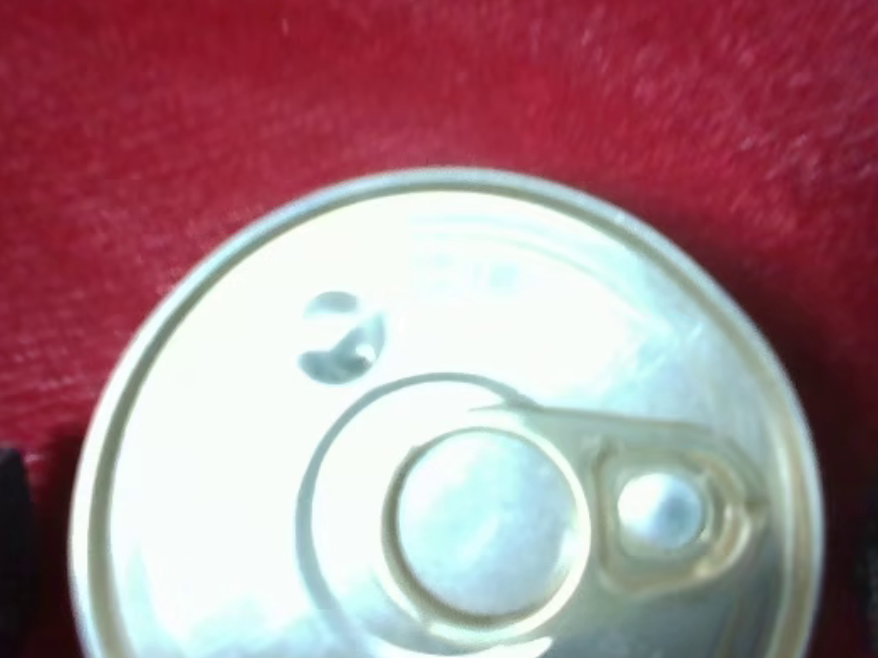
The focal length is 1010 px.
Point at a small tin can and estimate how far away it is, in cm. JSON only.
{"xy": [445, 415], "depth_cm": 9.6}
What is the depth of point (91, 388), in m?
0.129
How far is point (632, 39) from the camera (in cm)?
13.2
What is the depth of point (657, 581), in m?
0.092
